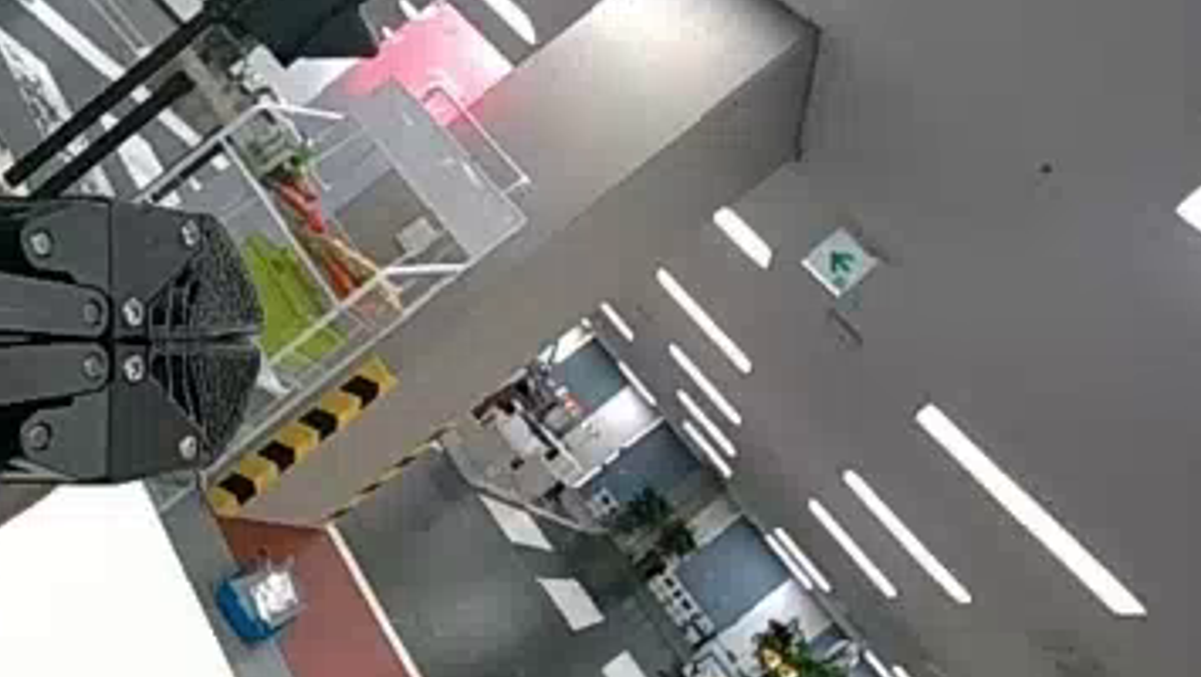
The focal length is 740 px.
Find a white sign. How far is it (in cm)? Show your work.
Position in the image: (837, 262)
Endpoints: (821, 283), (859, 245)
Apparent size = √((859 - 821)² + (283 - 245)²) = 54 px
Physical size ≈ 23.8 cm
Depth = focal length · physical size / apparent size = 740 · 23.8 / 54 = 326.1 cm
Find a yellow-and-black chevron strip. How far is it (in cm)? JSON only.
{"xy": [265, 465], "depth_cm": 262.5}
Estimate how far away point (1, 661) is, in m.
0.52
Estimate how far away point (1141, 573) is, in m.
3.21
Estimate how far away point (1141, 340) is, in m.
2.24
